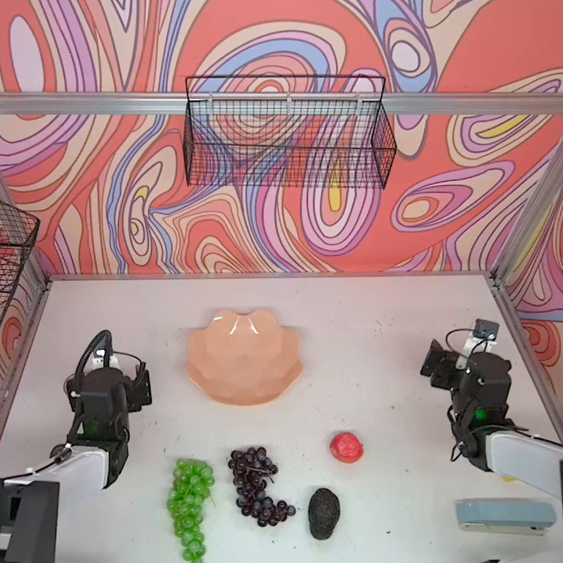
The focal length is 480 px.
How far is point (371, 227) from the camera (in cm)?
118.7
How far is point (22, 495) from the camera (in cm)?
49.1
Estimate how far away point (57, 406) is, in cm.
98.7
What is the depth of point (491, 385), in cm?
69.6
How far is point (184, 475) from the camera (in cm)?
85.4
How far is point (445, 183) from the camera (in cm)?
108.8
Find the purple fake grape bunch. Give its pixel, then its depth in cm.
(251, 470), 86.2 cm
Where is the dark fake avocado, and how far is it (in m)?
(324, 506), 0.815 m
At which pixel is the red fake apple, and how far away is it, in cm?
(347, 448), 88.8 cm
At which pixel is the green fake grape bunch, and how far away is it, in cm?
(192, 478), 84.9 cm
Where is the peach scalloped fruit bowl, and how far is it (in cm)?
(239, 359), 106.1 cm
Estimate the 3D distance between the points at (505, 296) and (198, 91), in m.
0.923
